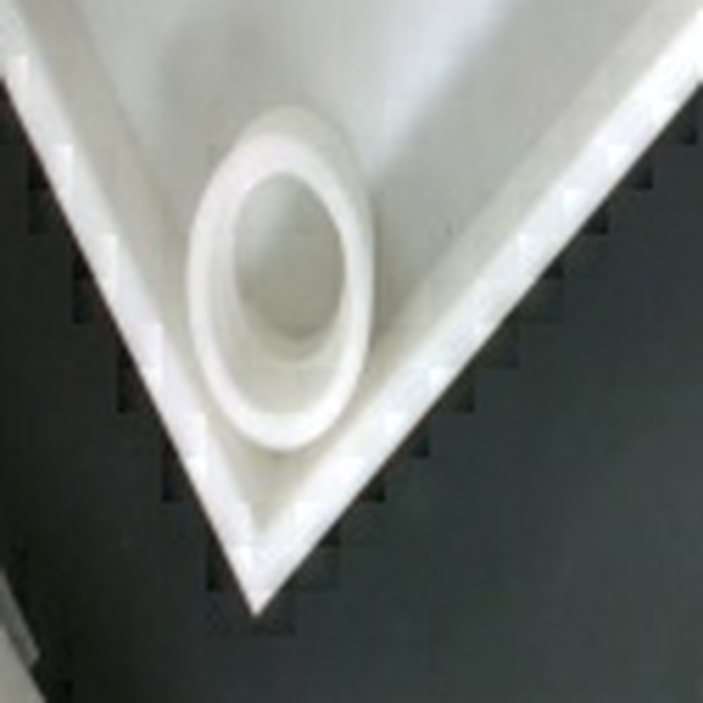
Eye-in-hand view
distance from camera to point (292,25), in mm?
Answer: 179 mm.
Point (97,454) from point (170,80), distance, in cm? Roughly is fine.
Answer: 5 cm.
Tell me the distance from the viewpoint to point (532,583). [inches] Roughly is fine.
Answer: 8 in.
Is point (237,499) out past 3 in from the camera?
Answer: Yep.
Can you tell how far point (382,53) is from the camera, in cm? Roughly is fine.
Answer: 18 cm.
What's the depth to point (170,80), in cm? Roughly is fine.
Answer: 18 cm.
